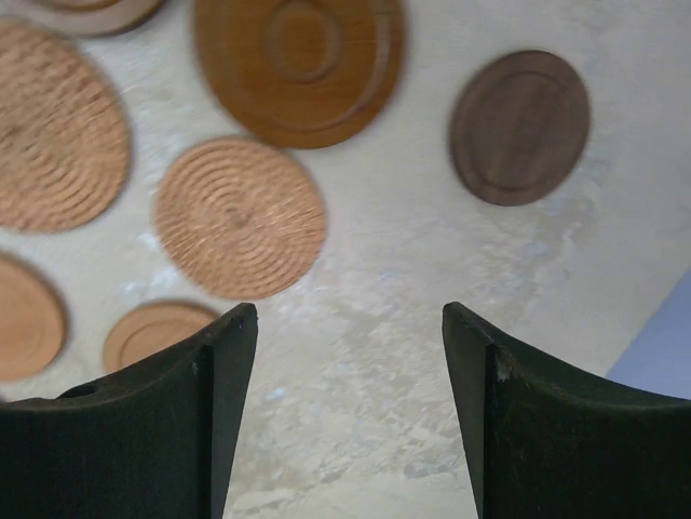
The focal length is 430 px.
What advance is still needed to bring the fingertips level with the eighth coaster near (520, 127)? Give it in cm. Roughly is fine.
14 cm along the approach axis.
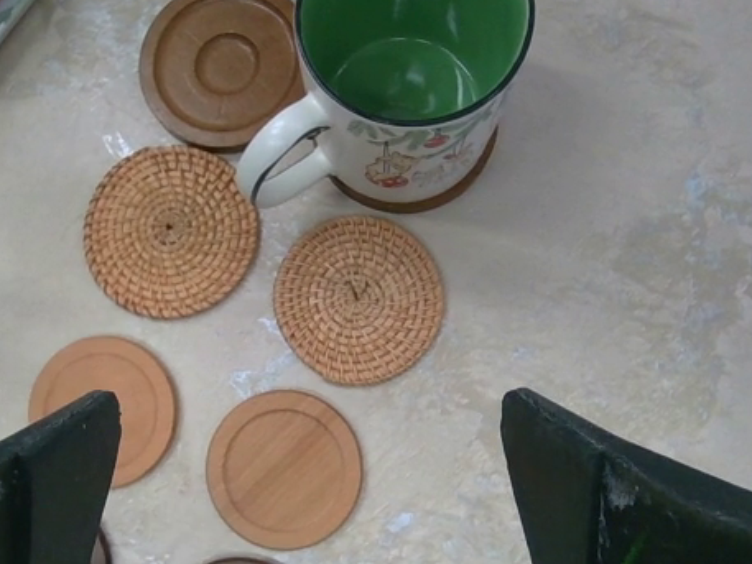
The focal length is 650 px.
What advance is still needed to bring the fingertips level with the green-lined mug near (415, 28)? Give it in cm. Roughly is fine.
27 cm along the approach axis.
